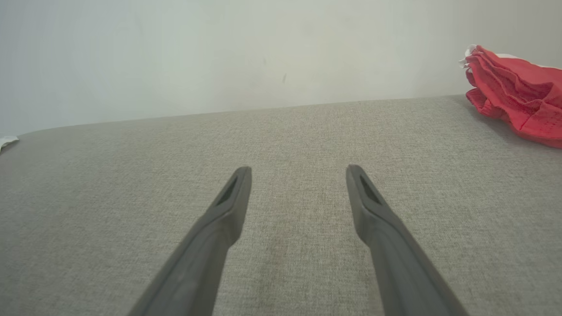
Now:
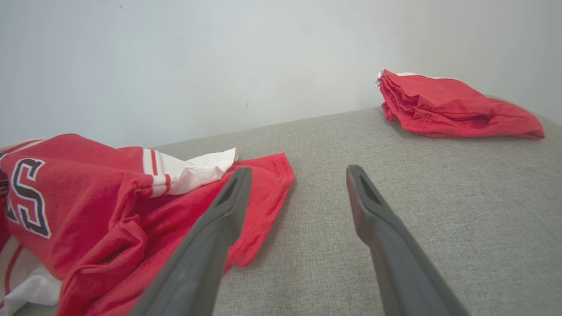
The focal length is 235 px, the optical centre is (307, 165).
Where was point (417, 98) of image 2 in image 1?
[548, 87]
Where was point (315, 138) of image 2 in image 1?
[377, 128]
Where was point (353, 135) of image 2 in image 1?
[432, 129]
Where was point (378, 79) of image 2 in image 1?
[468, 58]
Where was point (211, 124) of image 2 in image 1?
[240, 97]
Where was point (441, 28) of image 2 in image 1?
[538, 7]
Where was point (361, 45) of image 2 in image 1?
[433, 17]
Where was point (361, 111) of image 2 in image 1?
[432, 99]
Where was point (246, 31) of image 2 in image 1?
out of view
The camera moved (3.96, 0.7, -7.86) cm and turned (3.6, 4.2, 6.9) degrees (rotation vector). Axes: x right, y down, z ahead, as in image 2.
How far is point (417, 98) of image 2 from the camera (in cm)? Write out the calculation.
Same point in image 1: (548, 87)
Lens distortion: too large to triangulate
Depth ~ 27.8 cm
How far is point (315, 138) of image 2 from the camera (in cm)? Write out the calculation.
Same point in image 1: (377, 128)
Lens distortion: small
Without the rotation = (377, 128) rotated by (-3.6, -4.2, -6.9) degrees = (354, 137)
Shift in x = 354 - 315 = 39 px
Pixels from centre = 354 - 307 = 47 px
Depth = (focal length * move right - pixels from centre * move ahead) / shift = (235 * 3.96 - 47 * (-7.86)) / 39 = (930.6 - (-369.42)) / 39 = 1300.02 / 39 = 33.3 cm
